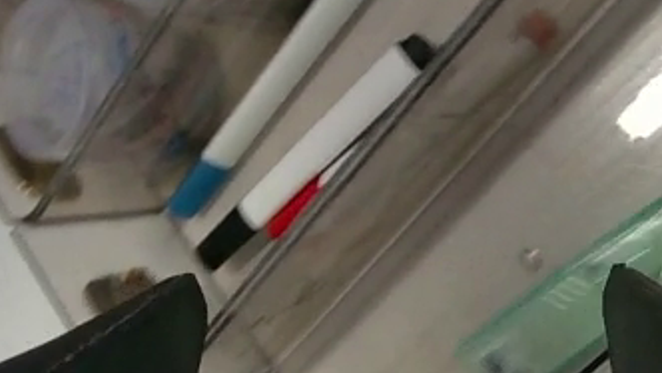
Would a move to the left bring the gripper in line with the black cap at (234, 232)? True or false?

true

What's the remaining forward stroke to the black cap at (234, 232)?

9.1 cm

